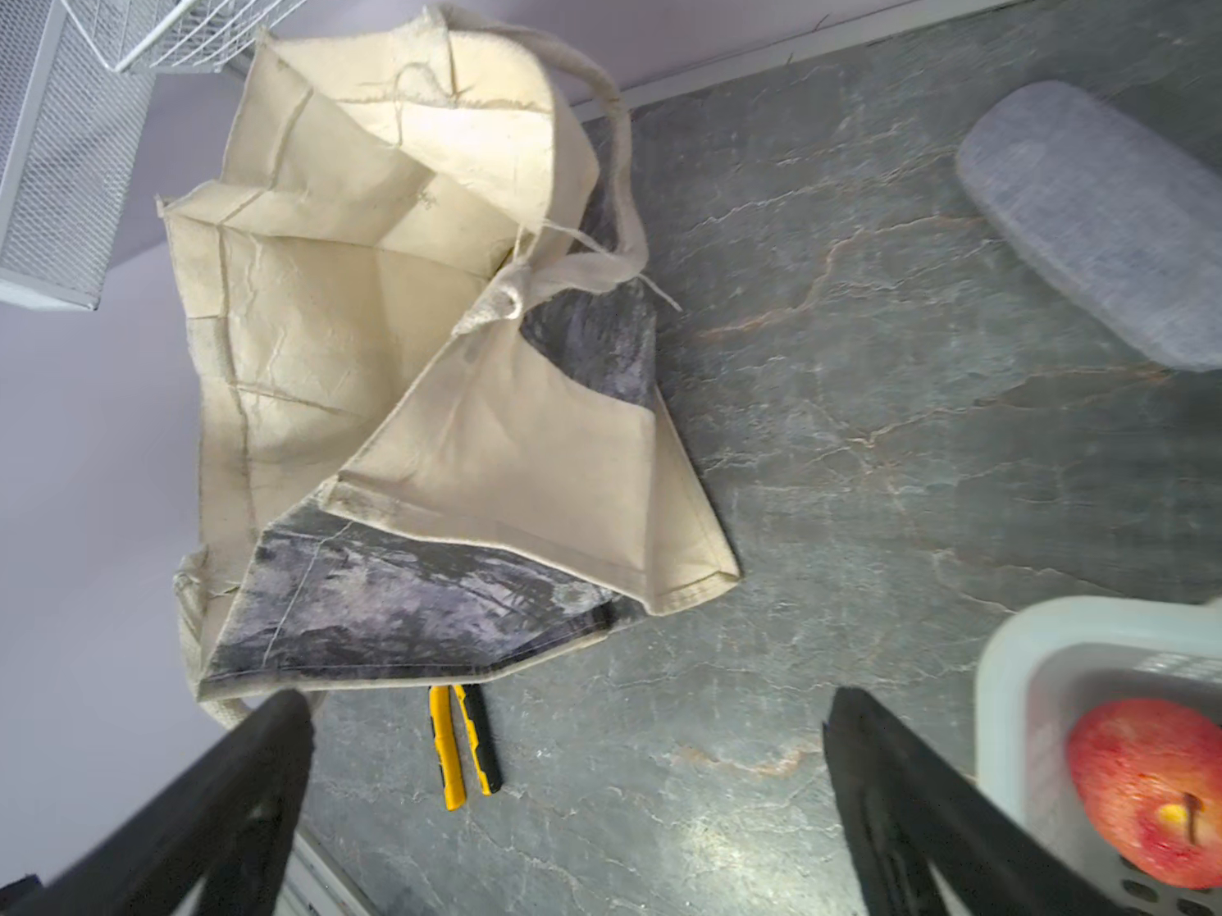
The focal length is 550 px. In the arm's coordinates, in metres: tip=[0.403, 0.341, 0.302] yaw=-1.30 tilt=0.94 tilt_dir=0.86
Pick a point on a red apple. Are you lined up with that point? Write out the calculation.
Red apple: pixel (1179, 798)
Where the gripper would land if it went straight down: (866, 612)
Offset right in the picture ≈ 0.103 m
Offset up in the picture ≈ -0.050 m
Picture right, in the arm's axes = (cos(yaw), sin(yaw)) = (cos(-1.30), sin(-1.30)) = (0.267, -0.964)
Picture up, in the arm's axes = (-sin(yaw), cos(yaw)) = (0.964, 0.267)
Move = offset right × picture right + offset up × picture up = 0.103 × (0.267, -0.964) + (-0.050) × (0.964, 0.267) = (-0.021, -0.113) m
Target = tip + move = (0.403, 0.341) + (-0.021, -0.113) = (0.382, 0.228) m
Length of the move = √((-0.021)² + (-0.113)²) = 0.115 m
Lined up (within 0.02 m)? 0.115 ≥ 0.02, so no
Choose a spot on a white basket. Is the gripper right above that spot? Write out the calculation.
White basket: pixel (1043, 688)
Where the gripper would land if it went straight down: (866, 612)
Offset right in the picture ≈ 0.071 m
Offset up in the picture ≈ -0.017 m
Picture right, in the arm's axes = (cos(yaw), sin(yaw)) = (cos(-1.30), sin(-1.30)) = (0.267, -0.964)
Picture up, in the arm's axes = (-sin(yaw), cos(yaw)) = (0.964, 0.267)
Move = offset right × picture right + offset up × picture up = 0.071 × (0.267, -0.964) + (-0.017) × (0.964, 0.267) = (0.003, -0.073) m
Target = tip + move = (0.403, 0.341) + (0.003, -0.073) = (0.406, 0.268) m
Length of the move = √(0.003² + (-0.073)²) = 0.073 m
Lined up (within 0.02 m)? 0.073 ≥ 0.02, so no
